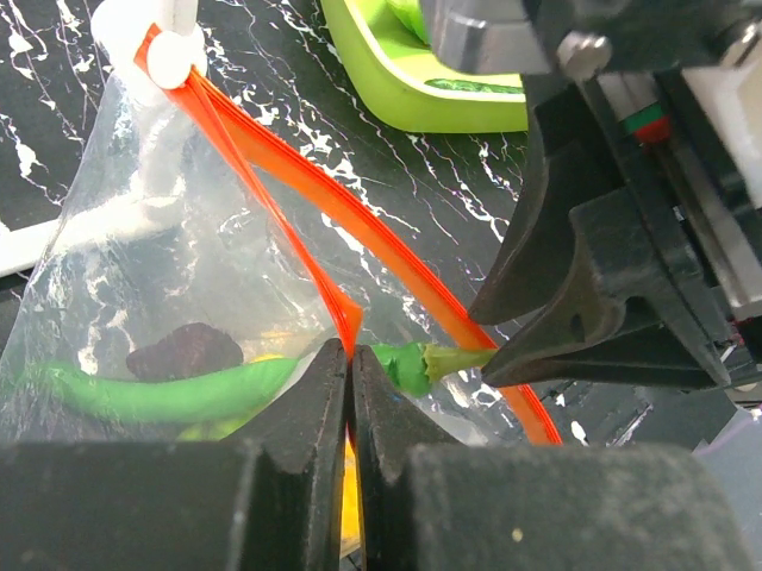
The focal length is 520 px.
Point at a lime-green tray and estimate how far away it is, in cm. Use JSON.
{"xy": [448, 113], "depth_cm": 46.7}
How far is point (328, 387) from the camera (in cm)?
10.6
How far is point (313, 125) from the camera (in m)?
0.474
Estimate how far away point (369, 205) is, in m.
0.459
